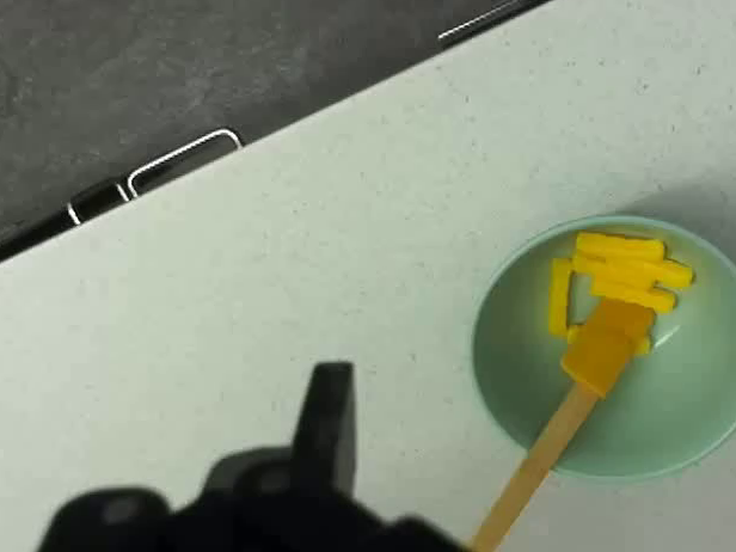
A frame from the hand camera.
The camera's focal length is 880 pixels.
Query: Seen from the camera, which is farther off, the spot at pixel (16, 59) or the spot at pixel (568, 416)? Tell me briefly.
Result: Farther: the spot at pixel (16, 59)
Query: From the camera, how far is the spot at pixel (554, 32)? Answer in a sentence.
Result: The spot at pixel (554, 32) sits about 517 mm away.
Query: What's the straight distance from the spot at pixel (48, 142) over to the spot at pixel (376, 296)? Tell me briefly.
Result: About 1163 mm.
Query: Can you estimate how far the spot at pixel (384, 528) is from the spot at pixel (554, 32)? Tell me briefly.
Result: approx 467 mm
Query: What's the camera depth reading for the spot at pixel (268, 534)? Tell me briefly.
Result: Roughly 106 mm.
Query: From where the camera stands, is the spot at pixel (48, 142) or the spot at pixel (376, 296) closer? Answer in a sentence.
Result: The spot at pixel (376, 296) is nearer.
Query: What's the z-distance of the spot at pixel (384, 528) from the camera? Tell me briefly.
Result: 98 mm.
